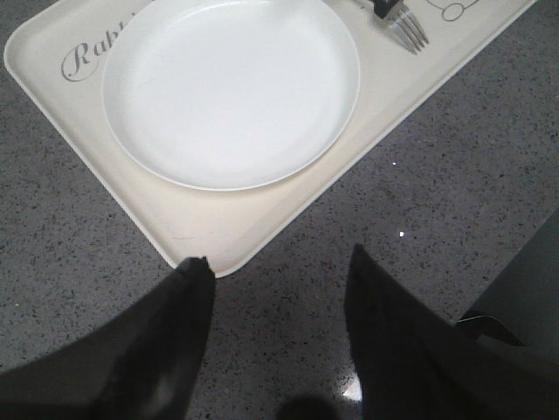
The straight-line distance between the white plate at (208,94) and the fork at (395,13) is 15.4 centimetres.
